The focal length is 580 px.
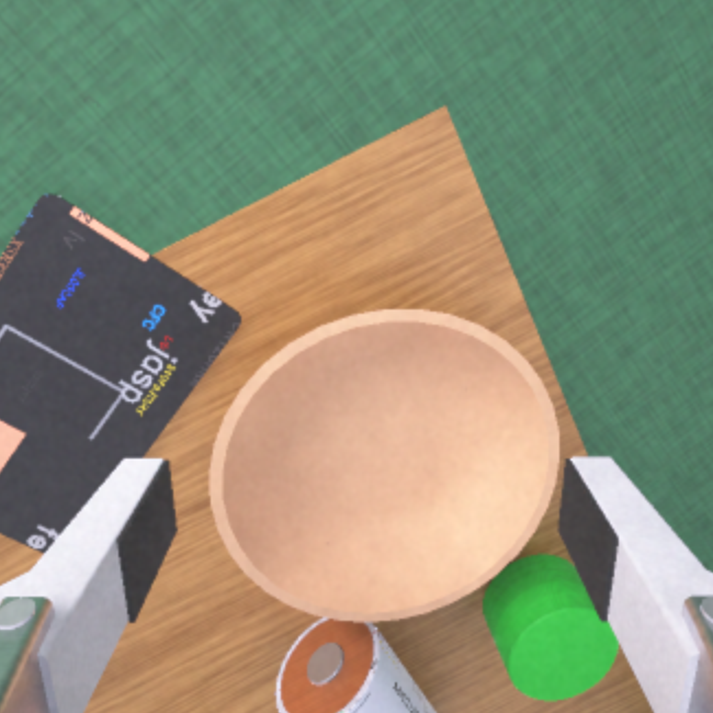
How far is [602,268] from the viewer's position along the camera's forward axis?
0.157 meters

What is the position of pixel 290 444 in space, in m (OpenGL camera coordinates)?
(-0.018, -0.023, -0.158)

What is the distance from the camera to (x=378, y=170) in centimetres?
13.8

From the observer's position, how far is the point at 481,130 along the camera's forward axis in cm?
13.9

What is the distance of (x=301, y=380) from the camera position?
0.148 metres

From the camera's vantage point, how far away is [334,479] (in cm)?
16.4

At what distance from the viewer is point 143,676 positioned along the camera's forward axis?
18.6 centimetres

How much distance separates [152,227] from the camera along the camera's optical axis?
0.449ft

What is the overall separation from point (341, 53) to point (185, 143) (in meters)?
0.042

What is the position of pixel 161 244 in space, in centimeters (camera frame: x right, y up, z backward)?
(-4.7, 2.7, -13.9)

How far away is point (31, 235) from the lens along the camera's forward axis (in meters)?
0.133
